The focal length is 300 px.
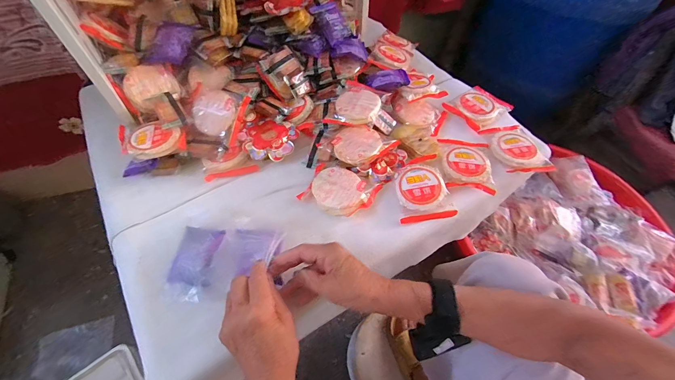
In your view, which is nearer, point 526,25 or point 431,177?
point 431,177

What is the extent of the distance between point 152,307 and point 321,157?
31.7 centimetres

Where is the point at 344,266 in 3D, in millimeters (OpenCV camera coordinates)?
(8, 87, 345)

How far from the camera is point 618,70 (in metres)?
0.93

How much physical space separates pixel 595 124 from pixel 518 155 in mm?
869

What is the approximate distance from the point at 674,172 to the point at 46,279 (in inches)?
73.56

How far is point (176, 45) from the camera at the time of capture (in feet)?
1.63

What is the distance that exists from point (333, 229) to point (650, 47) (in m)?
1.05

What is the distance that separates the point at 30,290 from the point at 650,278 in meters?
1.59

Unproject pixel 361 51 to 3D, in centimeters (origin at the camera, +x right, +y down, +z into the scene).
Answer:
(4.6, -26.4, 58.0)

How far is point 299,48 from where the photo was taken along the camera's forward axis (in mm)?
558

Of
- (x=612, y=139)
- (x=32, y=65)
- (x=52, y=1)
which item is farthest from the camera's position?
(x=612, y=139)

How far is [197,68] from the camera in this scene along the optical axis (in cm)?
52.8

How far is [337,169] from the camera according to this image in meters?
0.49

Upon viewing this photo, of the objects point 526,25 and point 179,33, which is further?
point 526,25

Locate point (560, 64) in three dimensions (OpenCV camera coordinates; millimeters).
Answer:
(817, -457, 1107)

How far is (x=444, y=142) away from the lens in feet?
1.79

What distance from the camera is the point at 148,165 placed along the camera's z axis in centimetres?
47.5

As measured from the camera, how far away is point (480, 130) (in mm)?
553

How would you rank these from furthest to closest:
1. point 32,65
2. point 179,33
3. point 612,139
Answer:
point 612,139
point 32,65
point 179,33

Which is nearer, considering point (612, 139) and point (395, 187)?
point (395, 187)

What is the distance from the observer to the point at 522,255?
0.78m

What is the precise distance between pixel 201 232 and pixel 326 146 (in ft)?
0.75
